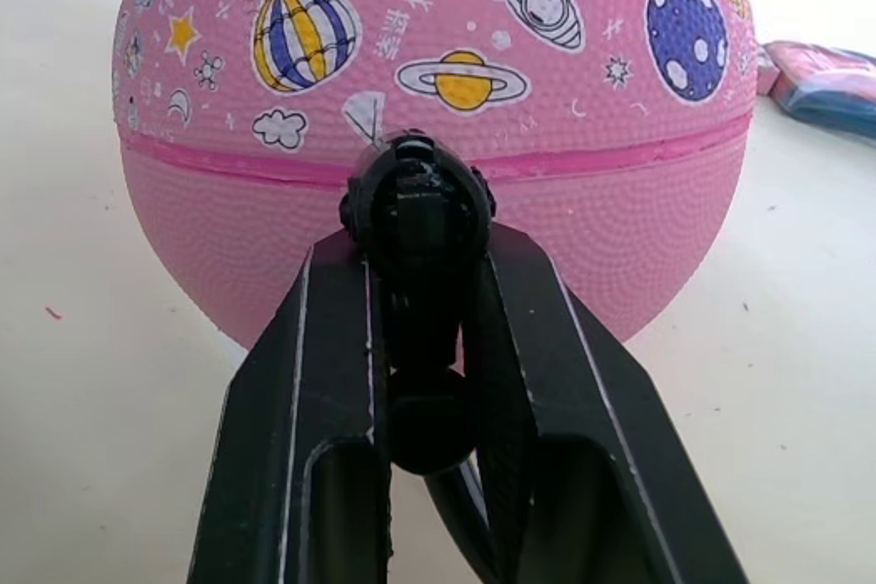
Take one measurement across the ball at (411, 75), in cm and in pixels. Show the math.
True size ≈ 13.1 cm
Opposite edges: (114, 81), (753, 69)
Size in the image = √((753 - 114)² + (81 - 69)²) = 639 px
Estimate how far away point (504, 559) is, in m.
0.069
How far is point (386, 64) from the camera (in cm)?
10.7
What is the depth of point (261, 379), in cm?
6.6
